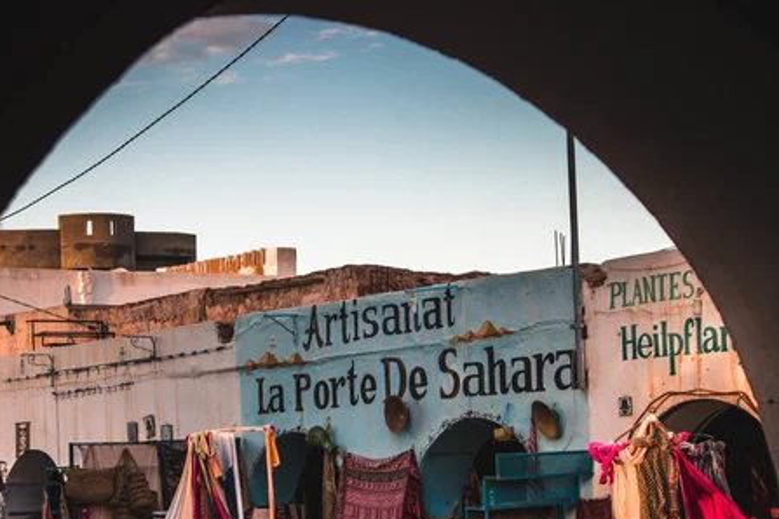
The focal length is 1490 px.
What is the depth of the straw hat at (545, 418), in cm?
1468.0
